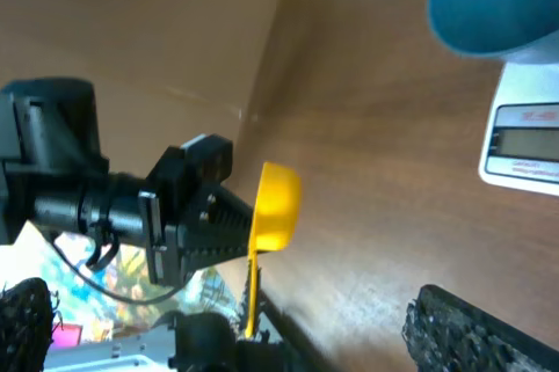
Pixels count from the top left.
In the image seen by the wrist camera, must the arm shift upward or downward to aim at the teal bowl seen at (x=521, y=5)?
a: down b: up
b: up
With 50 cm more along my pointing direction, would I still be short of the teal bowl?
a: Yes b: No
b: No
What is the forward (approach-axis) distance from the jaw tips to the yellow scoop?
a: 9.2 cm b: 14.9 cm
b: 14.9 cm
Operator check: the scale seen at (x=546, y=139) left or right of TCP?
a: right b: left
a: right
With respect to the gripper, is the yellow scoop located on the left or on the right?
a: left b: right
b: right
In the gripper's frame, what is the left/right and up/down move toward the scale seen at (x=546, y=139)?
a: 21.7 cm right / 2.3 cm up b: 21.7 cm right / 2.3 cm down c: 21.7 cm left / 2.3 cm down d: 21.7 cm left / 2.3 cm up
b: 21.7 cm right / 2.3 cm down
